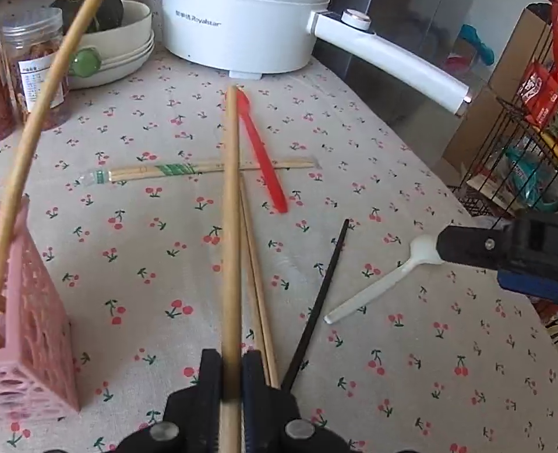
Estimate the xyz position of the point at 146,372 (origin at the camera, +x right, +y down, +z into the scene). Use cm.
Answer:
(-7.5, 8.3, 18.2)

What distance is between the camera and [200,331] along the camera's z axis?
0.21m

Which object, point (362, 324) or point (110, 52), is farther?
point (110, 52)

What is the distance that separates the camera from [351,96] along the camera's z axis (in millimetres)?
470

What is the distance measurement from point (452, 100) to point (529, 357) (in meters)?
0.28

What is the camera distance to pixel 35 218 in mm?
229

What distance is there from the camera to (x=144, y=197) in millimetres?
269

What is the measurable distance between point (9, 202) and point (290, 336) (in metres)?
0.18

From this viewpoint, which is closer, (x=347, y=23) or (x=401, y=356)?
(x=401, y=356)

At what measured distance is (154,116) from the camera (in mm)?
341

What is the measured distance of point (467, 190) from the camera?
0.53 meters

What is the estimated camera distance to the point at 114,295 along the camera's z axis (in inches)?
8.23

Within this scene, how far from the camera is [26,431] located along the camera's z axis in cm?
13.7

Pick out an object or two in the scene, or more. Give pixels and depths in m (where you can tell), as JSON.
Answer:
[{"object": "white electric pot", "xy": [246, 16], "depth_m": 0.357}, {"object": "long wooden chopstick", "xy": [229, 230]}]

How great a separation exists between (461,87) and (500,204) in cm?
21.1

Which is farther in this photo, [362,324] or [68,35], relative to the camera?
[362,324]

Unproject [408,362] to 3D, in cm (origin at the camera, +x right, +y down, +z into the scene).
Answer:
(9.3, 9.2, 22.7)

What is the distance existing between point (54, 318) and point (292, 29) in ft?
1.29
